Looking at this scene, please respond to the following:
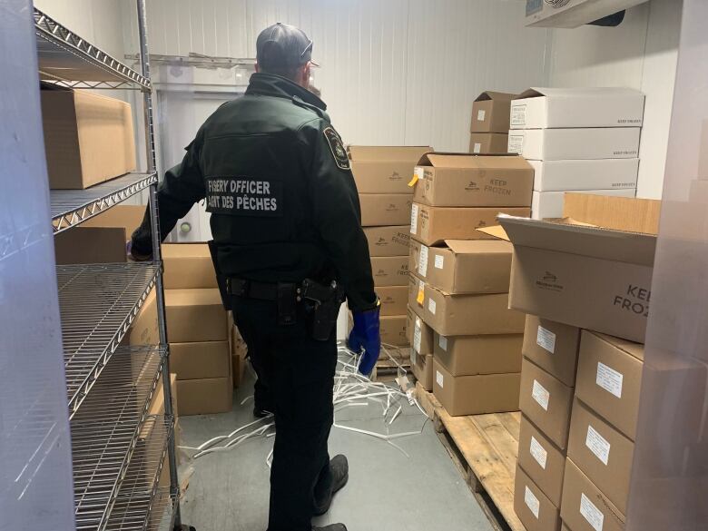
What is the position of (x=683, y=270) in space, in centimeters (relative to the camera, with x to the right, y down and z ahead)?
(47, 1, 78)

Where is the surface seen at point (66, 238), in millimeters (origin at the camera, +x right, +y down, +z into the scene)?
(-964, -91, 1816)

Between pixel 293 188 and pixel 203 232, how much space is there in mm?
2385

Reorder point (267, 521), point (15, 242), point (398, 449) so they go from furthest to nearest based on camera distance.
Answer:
point (398, 449)
point (267, 521)
point (15, 242)

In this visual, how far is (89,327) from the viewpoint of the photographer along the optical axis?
1.43 metres

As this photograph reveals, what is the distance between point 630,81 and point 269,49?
2.04 m

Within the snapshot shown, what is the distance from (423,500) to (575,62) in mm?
2840

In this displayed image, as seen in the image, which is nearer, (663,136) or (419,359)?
(663,136)

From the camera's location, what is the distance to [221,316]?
2.85 meters

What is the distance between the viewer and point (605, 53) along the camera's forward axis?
3.09 metres

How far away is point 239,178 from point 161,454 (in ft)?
3.22

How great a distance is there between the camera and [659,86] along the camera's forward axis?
2658 millimetres

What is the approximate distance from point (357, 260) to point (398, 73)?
2496mm

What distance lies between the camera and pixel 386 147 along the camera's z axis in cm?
363

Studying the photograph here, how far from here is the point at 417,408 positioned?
10.1 ft

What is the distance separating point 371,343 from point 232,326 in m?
1.36

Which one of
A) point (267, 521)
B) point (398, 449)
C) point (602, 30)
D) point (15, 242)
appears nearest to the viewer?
point (15, 242)

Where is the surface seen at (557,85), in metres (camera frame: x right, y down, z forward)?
(1.43, -1.26, 3.79)

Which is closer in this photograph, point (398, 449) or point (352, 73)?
point (398, 449)

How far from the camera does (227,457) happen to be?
2543mm

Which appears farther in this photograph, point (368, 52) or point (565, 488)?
point (368, 52)

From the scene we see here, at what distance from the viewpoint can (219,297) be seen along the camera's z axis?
289cm

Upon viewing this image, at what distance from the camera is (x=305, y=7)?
3670mm
